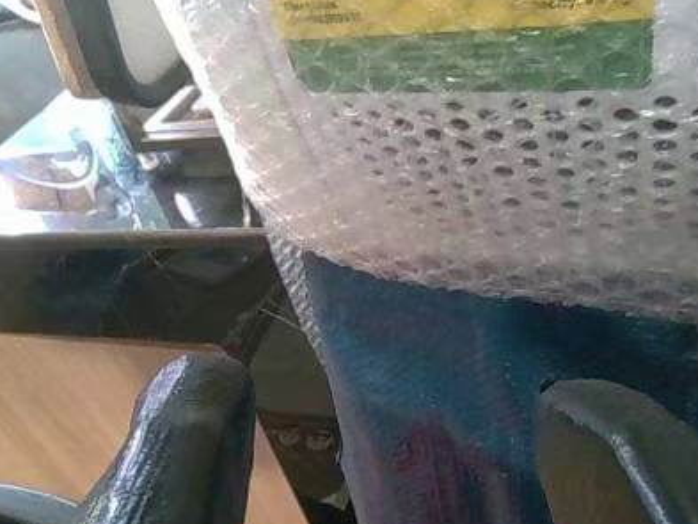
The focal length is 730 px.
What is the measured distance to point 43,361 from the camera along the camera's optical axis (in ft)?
1.927

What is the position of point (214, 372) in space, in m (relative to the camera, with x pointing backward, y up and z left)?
(-0.088, -0.014, 0.017)

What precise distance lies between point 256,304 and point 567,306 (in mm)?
263

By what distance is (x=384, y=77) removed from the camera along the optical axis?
0.571ft

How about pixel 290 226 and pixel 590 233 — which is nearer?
pixel 590 233

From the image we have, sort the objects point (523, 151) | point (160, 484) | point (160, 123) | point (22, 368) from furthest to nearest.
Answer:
1. point (22, 368)
2. point (160, 123)
3. point (523, 151)
4. point (160, 484)

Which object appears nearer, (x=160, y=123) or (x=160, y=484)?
(x=160, y=484)

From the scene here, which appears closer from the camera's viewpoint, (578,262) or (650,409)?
(650,409)

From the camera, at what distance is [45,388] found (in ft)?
2.020

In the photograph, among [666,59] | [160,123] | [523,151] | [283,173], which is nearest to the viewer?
[666,59]

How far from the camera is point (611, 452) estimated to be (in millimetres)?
75

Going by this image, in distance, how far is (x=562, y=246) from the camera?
0.186 meters

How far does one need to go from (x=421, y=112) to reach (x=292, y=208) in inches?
2.83

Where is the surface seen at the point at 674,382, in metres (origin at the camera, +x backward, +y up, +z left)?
(-0.203, -0.034, -0.092)

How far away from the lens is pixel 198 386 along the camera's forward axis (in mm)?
83

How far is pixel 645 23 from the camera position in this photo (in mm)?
138

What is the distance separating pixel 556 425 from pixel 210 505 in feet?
0.155

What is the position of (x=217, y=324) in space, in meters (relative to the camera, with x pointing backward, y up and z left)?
(-0.459, -0.040, 0.084)

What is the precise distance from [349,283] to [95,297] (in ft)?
0.971

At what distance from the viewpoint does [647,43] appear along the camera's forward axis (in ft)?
0.461

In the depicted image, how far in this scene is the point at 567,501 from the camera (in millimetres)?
91
